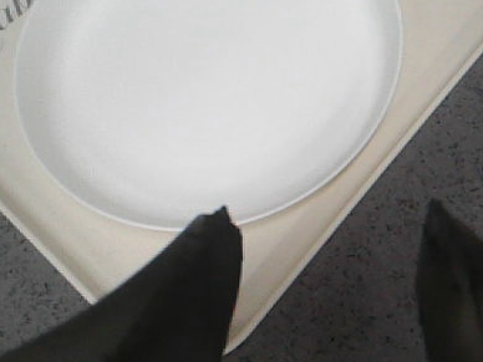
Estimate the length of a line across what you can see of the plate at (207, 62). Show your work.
Real span ~ 18.4 cm
Edge pixels: (15, 80), (401, 37)
Span in pixels = sqrt((401 - 15)**2 + (80 - 37)**2) = 388 px
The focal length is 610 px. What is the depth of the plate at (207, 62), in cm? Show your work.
Depth = focal length * real span / span in pixels = 610 * 18.4 / 388 = 28.9 cm
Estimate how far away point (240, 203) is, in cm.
27.3
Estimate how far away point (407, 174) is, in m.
0.28
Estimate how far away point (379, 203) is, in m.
0.27
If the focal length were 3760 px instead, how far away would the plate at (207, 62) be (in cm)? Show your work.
Depth = focal length * real span / span in pixels = 3760 * 18.4 / 388 = 178.3 cm
